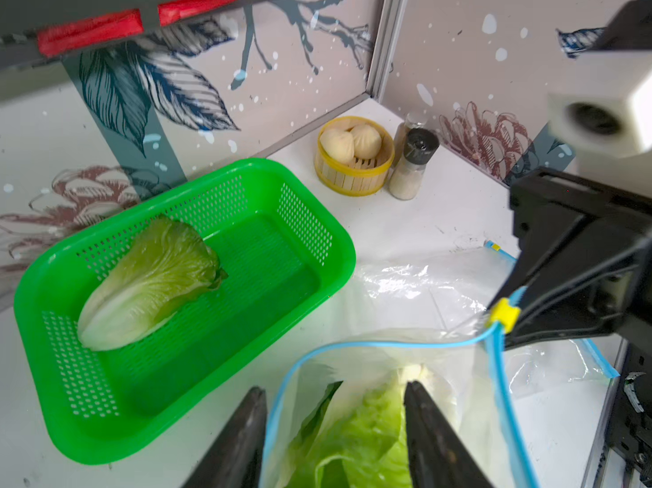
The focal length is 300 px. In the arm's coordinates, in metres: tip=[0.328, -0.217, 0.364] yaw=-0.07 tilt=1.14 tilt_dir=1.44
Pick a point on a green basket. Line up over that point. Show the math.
Green basket: at (115, 396)
Where the gripper would land: (301, 456)
Offset right in the image ~ -0.230 m
Offset up in the image ~ 0.056 m
Image right, in the arm's axes = (cos(yaw), sin(yaw)) = (cos(-0.07), sin(-0.07)) = (0.998, -0.070)
Image up, in the arm's axes = (-sin(yaw), cos(yaw)) = (0.070, 0.998)
Move = offset right * image right + offset up * image up = -0.230 * (0.998, -0.070) + 0.056 * (0.070, 0.998) = (-0.226, 0.072) m
New position = tip + move = (0.328, -0.217) + (-0.226, 0.072) = (0.102, -0.145) m
Distance to move = sqrt((-0.226)**2 + 0.072**2) = 0.237 m
Lined up before the move (within 0.02 m)? 0.237 >= 0.02, so no
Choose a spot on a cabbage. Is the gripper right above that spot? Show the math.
Cabbage: at (169, 270)
Where the gripper would land: (301, 456)
Offset right in the image ~ -0.182 m
Offset up in the image ~ 0.180 m
Image right, in the arm's axes = (cos(yaw), sin(yaw)) = (cos(-0.07), sin(-0.07)) = (0.998, -0.070)
Image up, in the arm's axes = (-sin(yaw), cos(yaw)) = (0.070, 0.998)
Move = offset right * image right + offset up * image up = -0.182 * (0.998, -0.070) + 0.180 * (0.070, 0.998) = (-0.169, 0.192) m
New position = tip + move = (0.328, -0.217) + (-0.169, 0.192) = (0.159, -0.025) m
Distance to move = sqrt((-0.169)**2 + 0.192**2) = 0.256 m
Lined up (within 0.02 m)? 0.256 >= 0.02, so no
